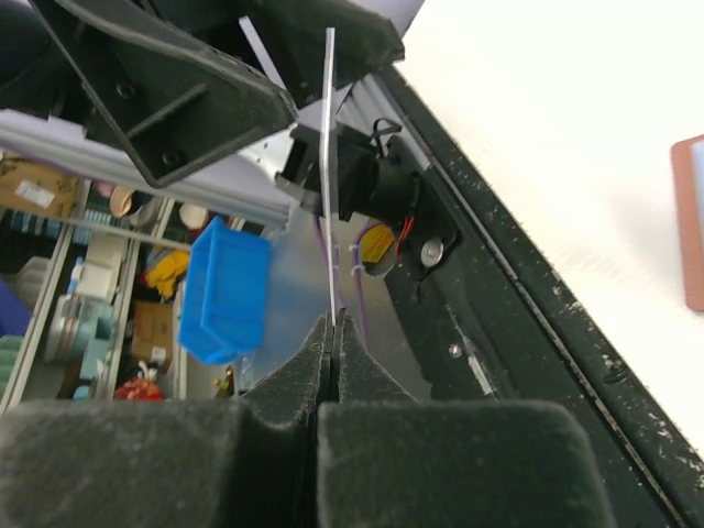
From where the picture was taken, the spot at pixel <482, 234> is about 39 centimeters away.
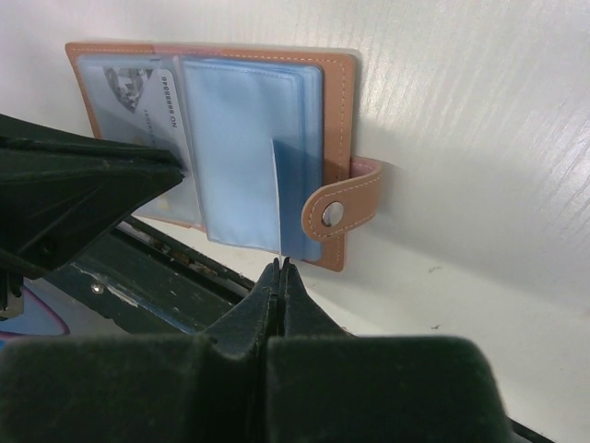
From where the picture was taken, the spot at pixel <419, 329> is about 19 centimeters away.
